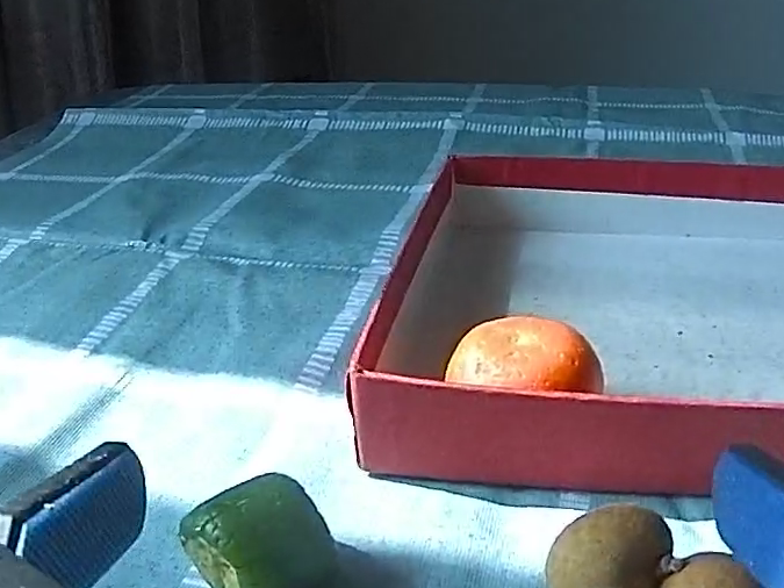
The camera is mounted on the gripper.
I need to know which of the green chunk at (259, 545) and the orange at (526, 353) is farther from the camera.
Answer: orange
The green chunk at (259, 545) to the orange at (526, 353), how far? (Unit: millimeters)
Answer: 91
